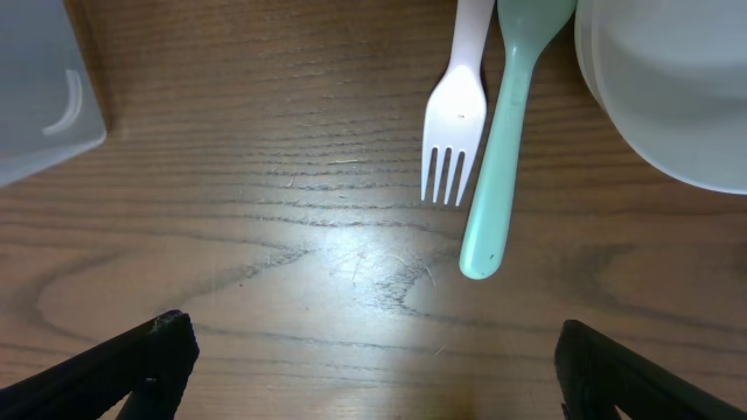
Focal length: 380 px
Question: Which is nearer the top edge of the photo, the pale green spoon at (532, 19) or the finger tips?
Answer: The pale green spoon at (532, 19)

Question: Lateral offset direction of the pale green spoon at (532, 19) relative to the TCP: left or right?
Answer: Right

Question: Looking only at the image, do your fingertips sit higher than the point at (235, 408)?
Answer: Yes

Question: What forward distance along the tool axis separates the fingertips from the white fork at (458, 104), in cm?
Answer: 9.1 centimeters

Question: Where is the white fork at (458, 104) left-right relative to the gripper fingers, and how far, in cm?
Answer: 3.6 centimeters right

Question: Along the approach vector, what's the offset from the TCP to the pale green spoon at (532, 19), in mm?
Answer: 91 millimeters

